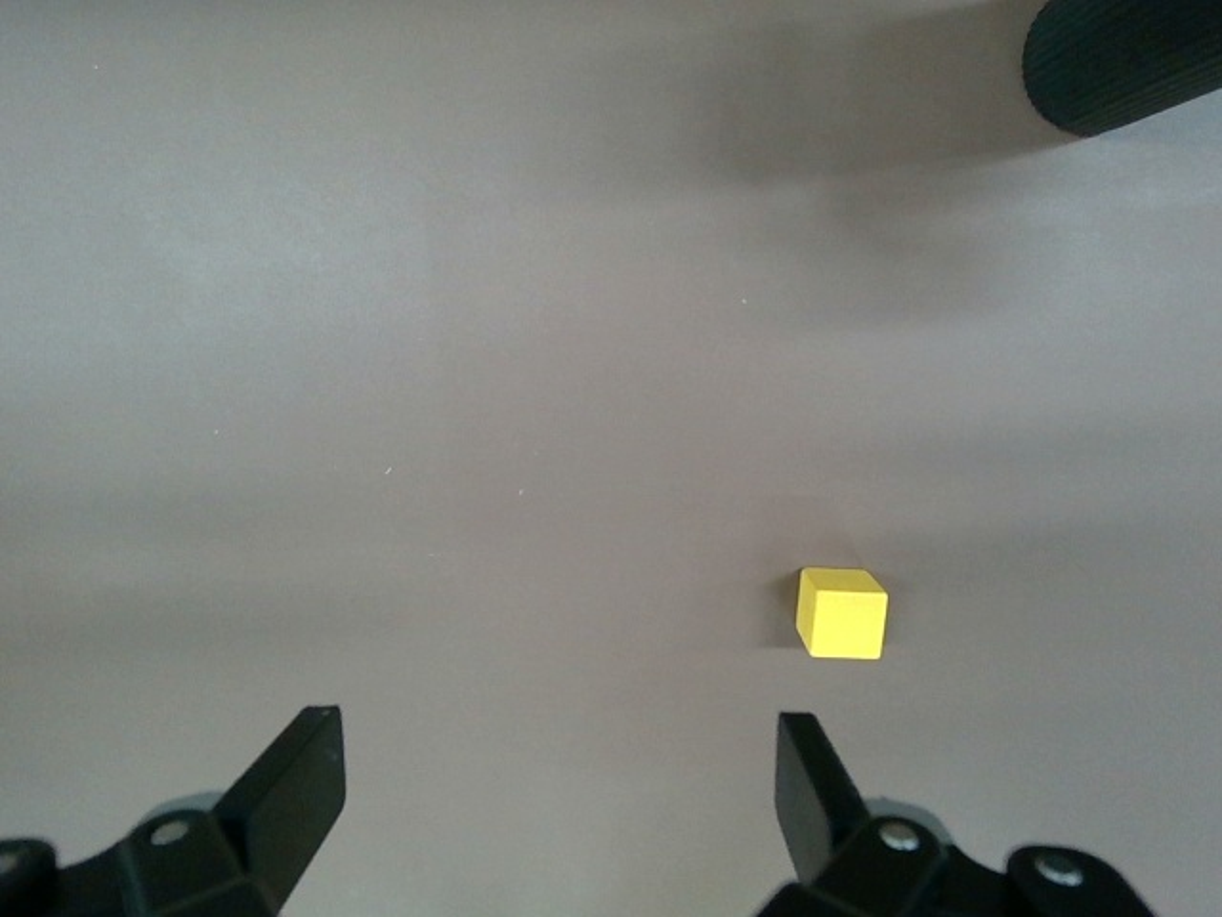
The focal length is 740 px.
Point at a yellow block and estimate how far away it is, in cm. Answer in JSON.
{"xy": [842, 602], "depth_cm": 50.7}
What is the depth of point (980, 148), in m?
0.487
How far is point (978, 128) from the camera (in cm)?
48.5
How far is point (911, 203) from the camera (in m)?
0.496
